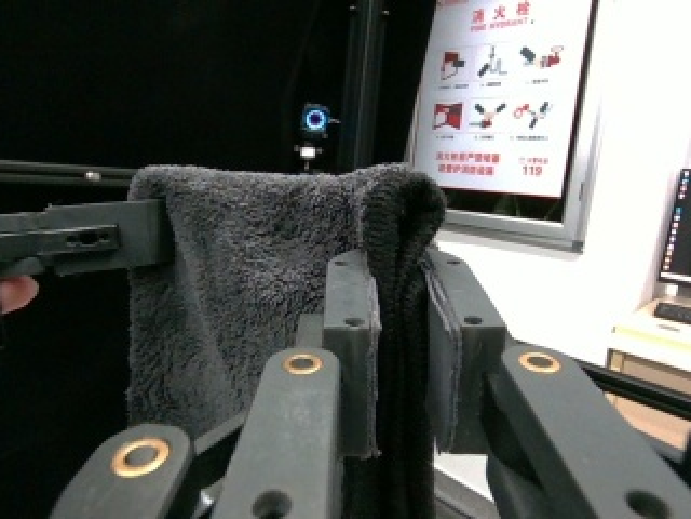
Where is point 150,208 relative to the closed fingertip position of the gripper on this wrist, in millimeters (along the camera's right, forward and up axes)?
(-82, 59, 25)

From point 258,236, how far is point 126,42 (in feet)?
3.496

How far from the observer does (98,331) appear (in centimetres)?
113.3

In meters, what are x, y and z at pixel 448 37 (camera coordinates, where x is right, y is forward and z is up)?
(0.316, 1.434, 0.682)

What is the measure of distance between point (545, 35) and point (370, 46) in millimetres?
472

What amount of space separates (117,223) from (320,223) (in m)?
0.089

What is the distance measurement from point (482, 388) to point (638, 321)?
1.406 meters

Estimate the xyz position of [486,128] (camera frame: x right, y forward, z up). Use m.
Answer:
(0.420, 1.382, 0.388)

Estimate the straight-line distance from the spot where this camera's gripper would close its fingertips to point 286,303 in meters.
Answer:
0.033

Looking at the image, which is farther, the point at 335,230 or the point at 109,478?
the point at 335,230

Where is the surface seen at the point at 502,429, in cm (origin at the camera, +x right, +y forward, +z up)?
(2.4, 7.1, -2.6)

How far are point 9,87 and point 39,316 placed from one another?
0.475 metres

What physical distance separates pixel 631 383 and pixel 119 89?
121.5 cm

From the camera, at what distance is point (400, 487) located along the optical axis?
0.297 ft

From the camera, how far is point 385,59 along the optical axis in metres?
1.379

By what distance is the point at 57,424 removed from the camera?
3.698 feet

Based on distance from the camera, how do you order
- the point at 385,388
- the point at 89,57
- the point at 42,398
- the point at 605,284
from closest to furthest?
the point at 385,388
the point at 89,57
the point at 42,398
the point at 605,284

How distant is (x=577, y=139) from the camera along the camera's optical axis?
1215 millimetres

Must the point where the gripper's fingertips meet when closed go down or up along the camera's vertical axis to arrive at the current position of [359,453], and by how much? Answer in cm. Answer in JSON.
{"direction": "down", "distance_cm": 2.6}

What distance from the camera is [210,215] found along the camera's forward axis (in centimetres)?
16.2

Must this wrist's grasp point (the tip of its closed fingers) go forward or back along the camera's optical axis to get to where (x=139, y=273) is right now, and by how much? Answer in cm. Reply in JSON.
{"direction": "forward", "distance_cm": 6.6}

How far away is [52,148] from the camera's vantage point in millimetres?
942

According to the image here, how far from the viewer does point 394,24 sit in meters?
1.361

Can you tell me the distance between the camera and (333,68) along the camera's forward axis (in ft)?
4.555

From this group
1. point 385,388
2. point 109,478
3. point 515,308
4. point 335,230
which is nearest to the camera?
point 109,478

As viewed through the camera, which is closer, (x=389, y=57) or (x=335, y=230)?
(x=335, y=230)

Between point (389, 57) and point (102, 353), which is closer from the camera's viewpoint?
point (102, 353)
